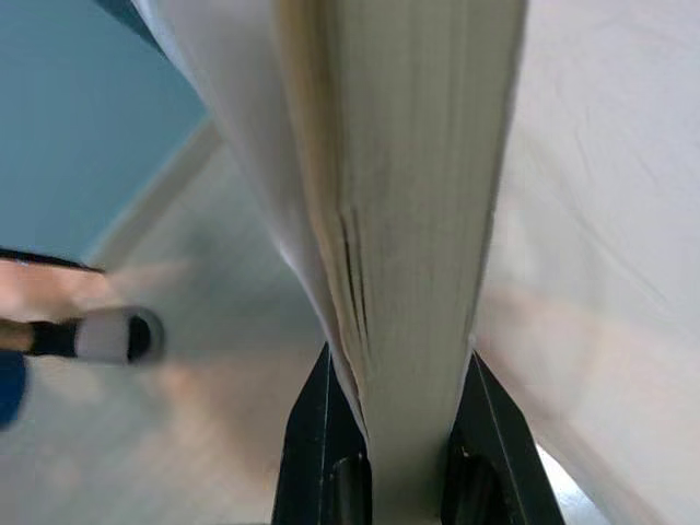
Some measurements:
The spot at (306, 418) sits 0.067 m from the camera.
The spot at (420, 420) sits 0.066 m from the camera.
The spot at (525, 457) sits 0.062 m from the camera.
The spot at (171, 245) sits 0.843 m from the camera.
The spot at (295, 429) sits 0.066 m from the camera.
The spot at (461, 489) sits 0.064 m from the camera.
